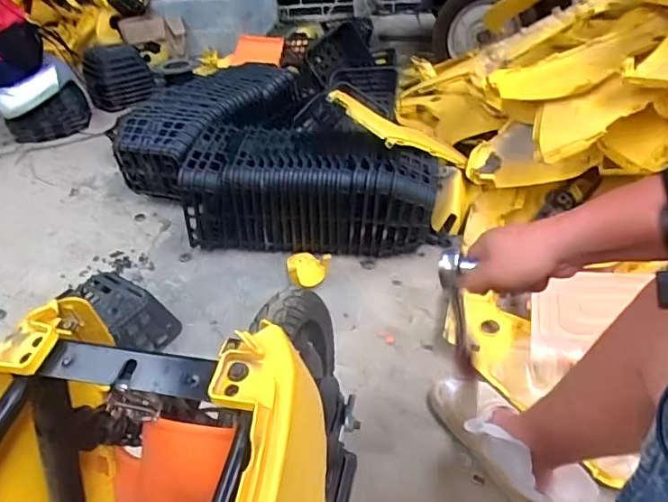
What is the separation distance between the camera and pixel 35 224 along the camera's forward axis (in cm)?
160.9

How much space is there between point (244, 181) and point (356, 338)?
0.477m

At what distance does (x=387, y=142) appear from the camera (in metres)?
1.263

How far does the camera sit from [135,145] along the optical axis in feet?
4.914

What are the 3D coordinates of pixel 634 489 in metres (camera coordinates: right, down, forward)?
(0.297, 0.236, 0.503)

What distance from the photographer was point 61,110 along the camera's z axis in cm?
209.2

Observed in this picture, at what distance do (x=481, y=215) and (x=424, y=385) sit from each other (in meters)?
0.550

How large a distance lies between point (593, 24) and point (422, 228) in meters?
0.908

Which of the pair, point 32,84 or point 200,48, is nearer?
point 32,84

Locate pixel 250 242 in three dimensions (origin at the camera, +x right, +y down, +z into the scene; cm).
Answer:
(-23.2, -2.4, 140.7)

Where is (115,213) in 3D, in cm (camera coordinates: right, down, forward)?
(-70.3, -12.0, 163.5)

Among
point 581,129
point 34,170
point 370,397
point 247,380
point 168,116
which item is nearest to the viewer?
point 247,380

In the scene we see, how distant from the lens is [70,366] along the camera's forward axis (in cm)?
40.0

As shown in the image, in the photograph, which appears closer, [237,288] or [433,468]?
[433,468]

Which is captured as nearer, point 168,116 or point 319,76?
point 168,116

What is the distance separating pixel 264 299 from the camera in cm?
130.0

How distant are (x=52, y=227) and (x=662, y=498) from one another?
166.7 centimetres

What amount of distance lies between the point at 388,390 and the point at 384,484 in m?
0.189

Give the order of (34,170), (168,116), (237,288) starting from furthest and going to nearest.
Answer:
(34,170) > (168,116) > (237,288)

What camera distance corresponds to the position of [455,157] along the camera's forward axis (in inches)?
56.46

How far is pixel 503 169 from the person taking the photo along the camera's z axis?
135.3cm

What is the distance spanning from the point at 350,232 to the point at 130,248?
0.663m

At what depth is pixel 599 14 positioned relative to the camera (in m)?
1.550
